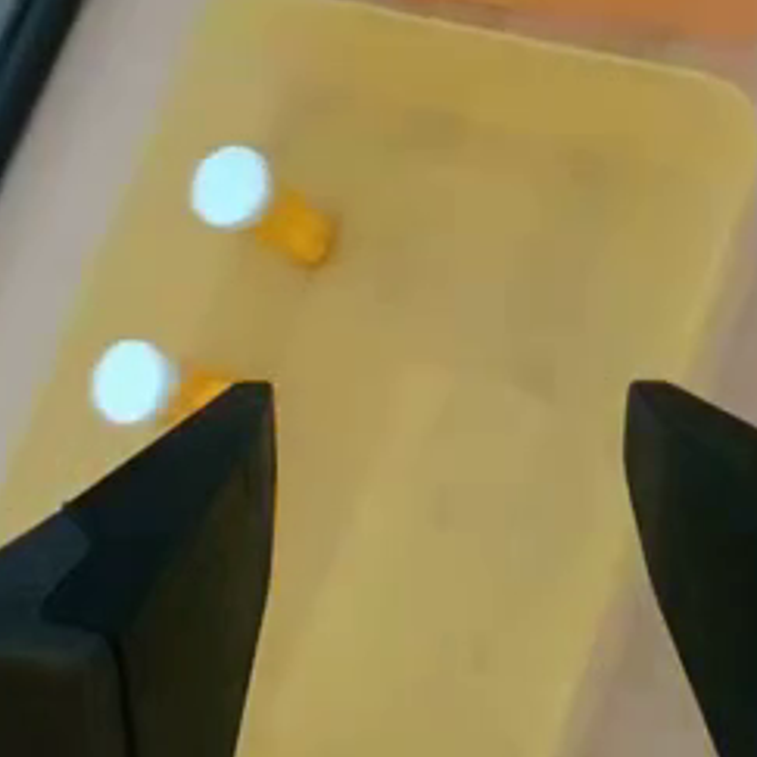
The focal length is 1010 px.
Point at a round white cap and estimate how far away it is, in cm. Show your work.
Pixel: (235, 172)
Opposite edges: (232, 147), (232, 228)
Size in pixels = 228 - 147 = 81 px
Real size ≈ 2.6 cm
Distance = focal length · real size / size in pixels = 1010 · 2.6 / 81 = 32.4 cm
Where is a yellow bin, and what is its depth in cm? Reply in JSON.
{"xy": [524, 166], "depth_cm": 34.8}
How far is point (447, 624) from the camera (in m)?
0.316
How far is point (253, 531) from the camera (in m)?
0.093
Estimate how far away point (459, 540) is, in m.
0.322
